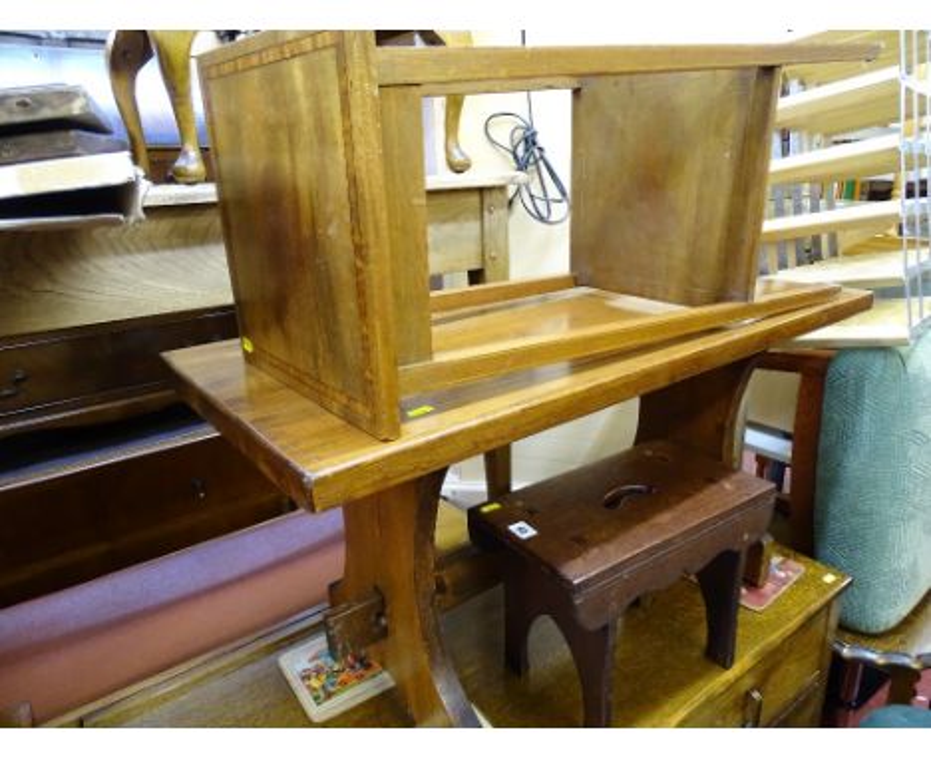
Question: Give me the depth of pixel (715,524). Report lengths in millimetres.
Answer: 794 millimetres

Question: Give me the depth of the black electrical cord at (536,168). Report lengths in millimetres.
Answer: 1404 millimetres

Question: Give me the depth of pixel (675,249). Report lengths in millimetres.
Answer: 808 millimetres

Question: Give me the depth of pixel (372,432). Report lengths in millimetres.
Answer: 573 millimetres

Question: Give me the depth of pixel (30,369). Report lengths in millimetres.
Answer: 983 millimetres

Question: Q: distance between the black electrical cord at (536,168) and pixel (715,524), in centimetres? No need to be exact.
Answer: 78 centimetres

